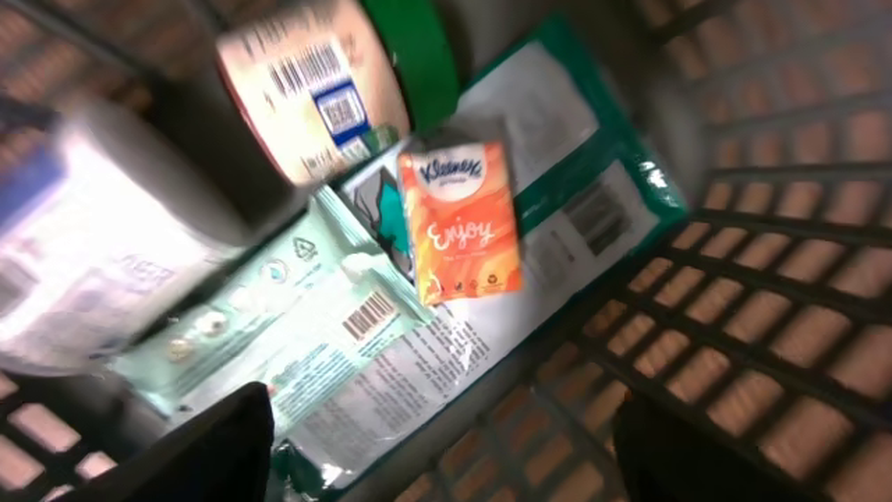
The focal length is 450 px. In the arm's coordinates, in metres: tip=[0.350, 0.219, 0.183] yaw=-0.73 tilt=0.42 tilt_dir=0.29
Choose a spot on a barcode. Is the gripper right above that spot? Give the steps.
Barcode: at (377, 308)
Going straight down, the gripper lands at: (385, 292)
Error right in the picture ≈ -0.005 m
Error up in the picture ≈ -0.008 m
Picture right, in the arm's axes = (cos(yaw), sin(yaw)) = (cos(-0.73), sin(-0.73)) = (0.745, -0.667)
Picture up, in the arm's axes = (-sin(yaw), cos(yaw)) = (0.667, 0.745)
Move = error right × picture right + error up × picture up = -0.005 × (0.745, -0.667) + (-0.008) × (0.667, 0.745) = (-0.009, -0.003) m
Goal = tip + move = (0.350, 0.219) + (-0.009, -0.003) = (0.341, 0.216) m
Distance to move = √((-0.009)² + (-0.003)²) = 0.009 m
Lined up (within 0.02 m)? 0.009 < 0.02, so yes
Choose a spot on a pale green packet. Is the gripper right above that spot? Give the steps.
Pale green packet: at (317, 304)
Going straight down, the gripper lands at: (385, 292)
Error right in the picture ≈ -0.033 m
Error up in the picture ≈ -0.005 m
Picture right, in the arm's axes = (cos(yaw), sin(yaw)) = (cos(-0.73), sin(-0.73)) = (0.745, -0.667)
Picture up, in the arm's axes = (-sin(yaw), cos(yaw)) = (0.667, 0.745)
Move = error right × picture right + error up × picture up = -0.033 × (0.745, -0.667) + (-0.005) × (0.667, 0.745) = (-0.028, 0.018) m
Goal = tip + move = (0.350, 0.219) + (-0.028, 0.018) = (0.322, 0.237) m
Distance to move = √((-0.028)² + 0.018²) = 0.033 m
Lined up (within 0.02 m)? 0.033 ≥ 0.02, so no
